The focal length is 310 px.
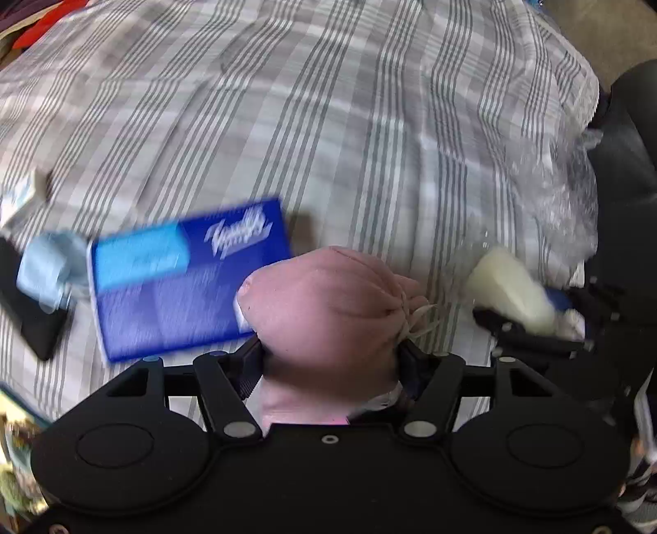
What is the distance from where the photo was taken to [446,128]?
0.349 meters

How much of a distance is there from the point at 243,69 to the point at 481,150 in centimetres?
32.5

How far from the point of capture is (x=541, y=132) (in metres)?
0.411

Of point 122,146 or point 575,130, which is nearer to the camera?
point 122,146

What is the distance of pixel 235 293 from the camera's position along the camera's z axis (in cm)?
17.9

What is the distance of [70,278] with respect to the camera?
0.179 meters

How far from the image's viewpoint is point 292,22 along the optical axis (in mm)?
360

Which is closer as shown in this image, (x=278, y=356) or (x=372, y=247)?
(x=278, y=356)

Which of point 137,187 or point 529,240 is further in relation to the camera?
point 529,240

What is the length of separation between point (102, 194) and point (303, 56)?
0.978ft

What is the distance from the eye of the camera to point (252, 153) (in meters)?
0.270

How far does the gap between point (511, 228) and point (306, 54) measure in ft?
1.148

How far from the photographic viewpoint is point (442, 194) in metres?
0.304

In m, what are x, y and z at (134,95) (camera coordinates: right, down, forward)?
(-0.243, -0.213, 0.274)

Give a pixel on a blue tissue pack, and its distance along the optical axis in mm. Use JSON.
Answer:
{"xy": [185, 275], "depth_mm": 176}

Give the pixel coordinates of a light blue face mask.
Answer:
(49, 266)

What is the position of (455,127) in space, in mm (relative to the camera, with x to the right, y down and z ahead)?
(167, -190, 359)

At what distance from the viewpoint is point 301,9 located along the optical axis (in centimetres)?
34.2

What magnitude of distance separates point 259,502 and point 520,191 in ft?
1.465

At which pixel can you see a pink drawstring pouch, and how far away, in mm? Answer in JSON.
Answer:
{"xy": [328, 303], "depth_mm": 119}
